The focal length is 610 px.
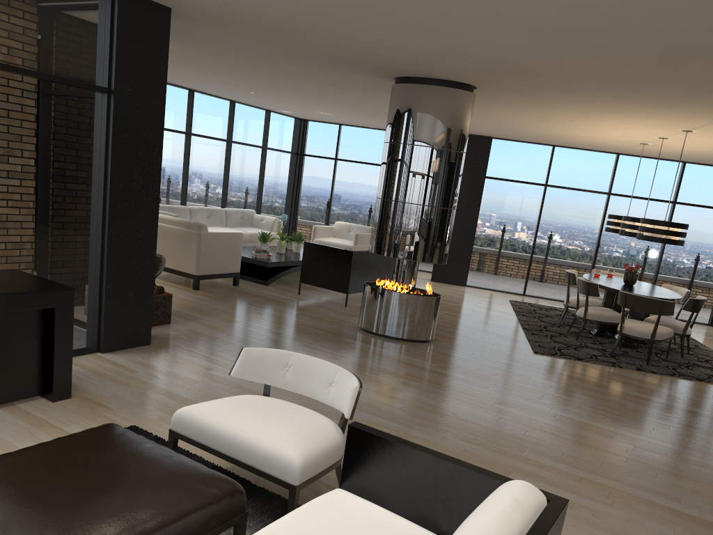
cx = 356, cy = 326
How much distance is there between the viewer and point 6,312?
11.6 ft

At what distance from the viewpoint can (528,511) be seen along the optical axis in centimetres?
176

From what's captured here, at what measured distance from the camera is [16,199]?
4221 mm

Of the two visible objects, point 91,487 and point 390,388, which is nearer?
point 91,487

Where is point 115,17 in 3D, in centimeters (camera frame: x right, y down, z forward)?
(-173, -222, 443)

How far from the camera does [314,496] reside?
324 cm

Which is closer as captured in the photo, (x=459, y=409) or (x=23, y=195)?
(x=23, y=195)

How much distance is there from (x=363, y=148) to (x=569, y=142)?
426 centimetres

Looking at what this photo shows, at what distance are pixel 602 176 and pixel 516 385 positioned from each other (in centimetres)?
670

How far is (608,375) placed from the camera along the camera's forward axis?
6552 mm

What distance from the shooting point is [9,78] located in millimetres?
3998

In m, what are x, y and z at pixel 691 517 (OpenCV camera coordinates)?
(1.96, 1.12, 3.60)

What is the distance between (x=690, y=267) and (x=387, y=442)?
10.6 m

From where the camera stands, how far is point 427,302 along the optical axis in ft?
22.0

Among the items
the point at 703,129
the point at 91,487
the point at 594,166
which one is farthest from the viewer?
the point at 594,166

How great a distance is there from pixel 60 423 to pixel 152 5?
3165 millimetres

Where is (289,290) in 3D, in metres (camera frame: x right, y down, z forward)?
(-0.96, -0.51, 8.77)

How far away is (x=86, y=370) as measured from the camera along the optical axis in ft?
15.0

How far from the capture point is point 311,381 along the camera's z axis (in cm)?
331

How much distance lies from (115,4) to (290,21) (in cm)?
125

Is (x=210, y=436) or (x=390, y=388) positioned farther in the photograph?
(x=390, y=388)

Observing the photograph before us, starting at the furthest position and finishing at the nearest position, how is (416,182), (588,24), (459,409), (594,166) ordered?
1. (594,166)
2. (416,182)
3. (459,409)
4. (588,24)

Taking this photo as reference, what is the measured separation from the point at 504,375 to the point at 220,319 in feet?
9.94
